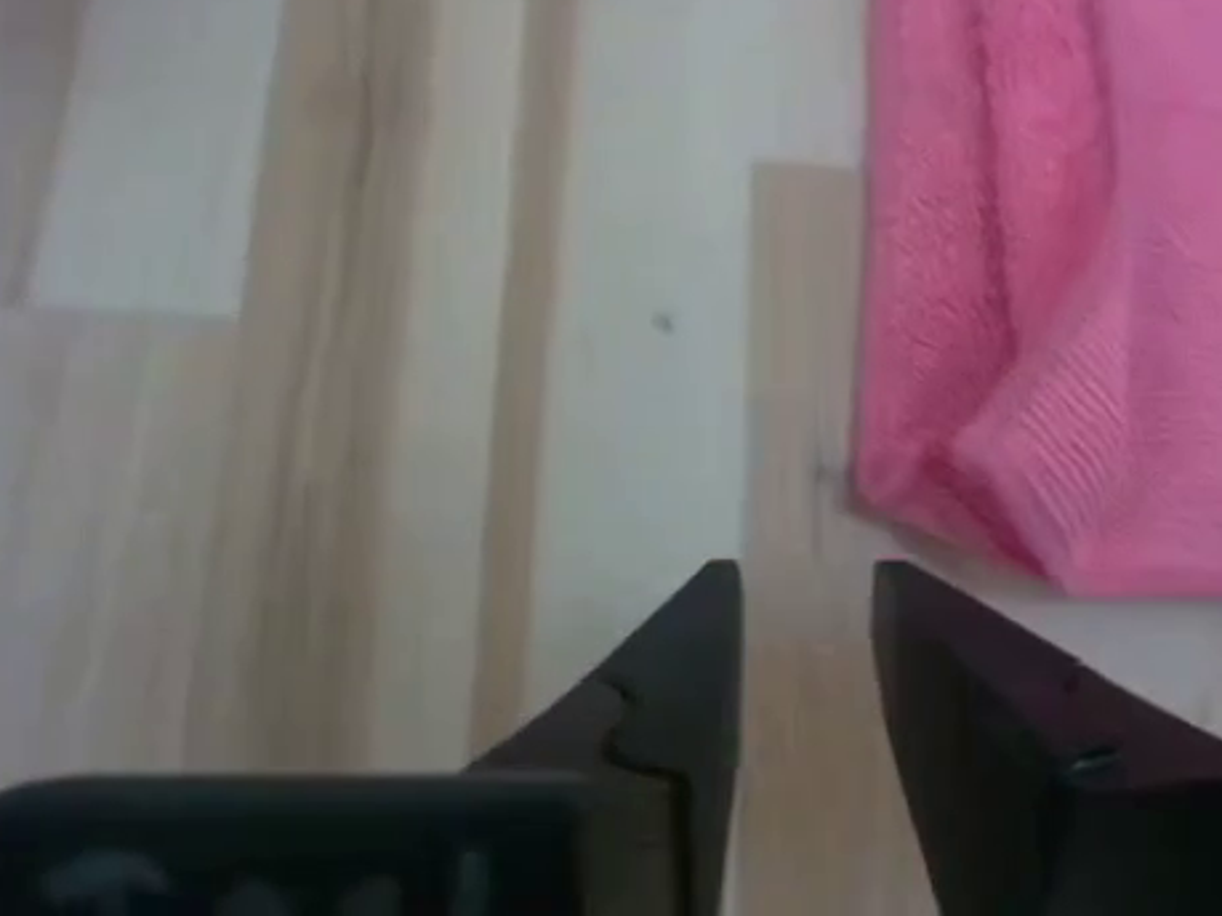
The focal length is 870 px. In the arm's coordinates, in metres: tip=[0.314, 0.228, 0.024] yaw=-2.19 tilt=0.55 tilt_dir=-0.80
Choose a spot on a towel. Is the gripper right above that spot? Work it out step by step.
Towel: pixel (1215, 395)
Spot straight below the gripper: (760, 590)
Gap right in the picture ≈ 0.084 m
Gap up in the picture ≈ 0.035 m
Picture right, in the arm's axes = (cos(yaw), sin(yaw)) = (cos(-2.19), sin(-2.19)) = (-0.580, -0.814)
Picture up, in the arm's axes = (-sin(yaw), cos(yaw)) = (0.814, -0.580)
Move = gap right · picture right + gap up · picture up = 0.084 · (-0.580, -0.814) + 0.035 · (0.814, -0.580) = (-0.020, -0.089) m
Goal = tip + move = (0.314, 0.228) + (-0.020, -0.089) = (0.294, 0.139) m
Distance to move = √((-0.020)² + (-0.089)²) = 0.091 m
Lined up (within 0.02 m)? 0.091 ≥ 0.02, so no
